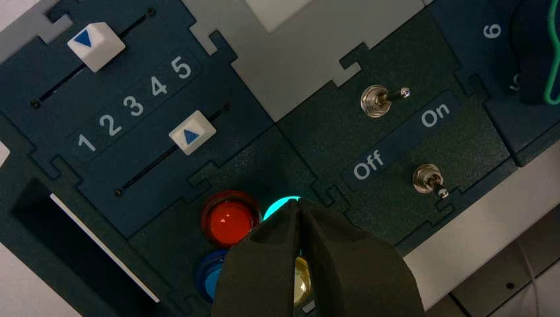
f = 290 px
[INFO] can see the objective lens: 0
